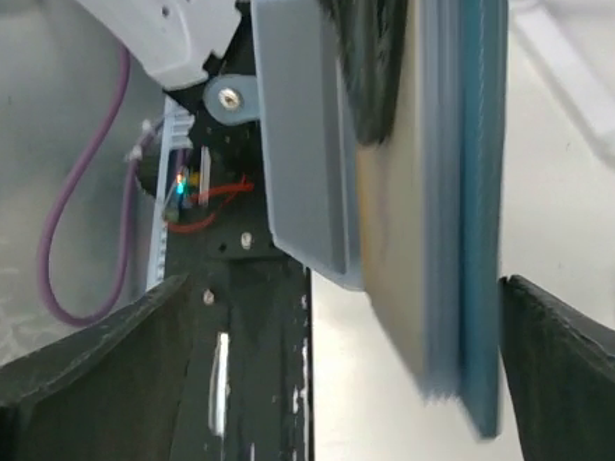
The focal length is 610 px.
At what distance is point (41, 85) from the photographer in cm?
58.5

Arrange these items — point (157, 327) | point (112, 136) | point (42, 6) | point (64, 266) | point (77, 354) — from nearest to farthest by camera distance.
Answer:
1. point (77, 354)
2. point (157, 327)
3. point (64, 266)
4. point (112, 136)
5. point (42, 6)

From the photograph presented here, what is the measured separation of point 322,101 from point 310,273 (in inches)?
12.17

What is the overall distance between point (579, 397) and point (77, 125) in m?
0.543

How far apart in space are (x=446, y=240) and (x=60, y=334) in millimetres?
433

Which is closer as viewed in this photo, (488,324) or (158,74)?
(488,324)

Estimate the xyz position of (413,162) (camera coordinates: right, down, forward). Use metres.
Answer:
(0.021, -0.013, 0.117)

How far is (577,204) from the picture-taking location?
1.523 feet

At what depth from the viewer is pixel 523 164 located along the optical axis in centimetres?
48.4

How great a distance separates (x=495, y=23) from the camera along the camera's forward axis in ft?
0.336

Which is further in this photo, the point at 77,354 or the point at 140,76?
the point at 140,76

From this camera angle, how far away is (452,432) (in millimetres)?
415

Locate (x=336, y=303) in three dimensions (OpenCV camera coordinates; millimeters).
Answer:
(23, 56, 462)

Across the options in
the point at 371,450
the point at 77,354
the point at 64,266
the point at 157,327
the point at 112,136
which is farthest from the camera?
the point at 112,136

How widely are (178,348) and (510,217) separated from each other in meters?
0.385

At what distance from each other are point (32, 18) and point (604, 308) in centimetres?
59.4

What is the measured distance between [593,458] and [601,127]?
1.439 ft

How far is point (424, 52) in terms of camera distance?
0.110 meters

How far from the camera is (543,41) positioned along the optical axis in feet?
1.660

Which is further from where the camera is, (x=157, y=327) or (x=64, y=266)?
(x=64, y=266)

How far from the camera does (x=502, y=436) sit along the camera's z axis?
1.341 feet

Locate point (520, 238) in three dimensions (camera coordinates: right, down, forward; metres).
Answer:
(0.167, 0.006, 0.461)

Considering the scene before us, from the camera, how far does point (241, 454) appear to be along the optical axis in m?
0.429
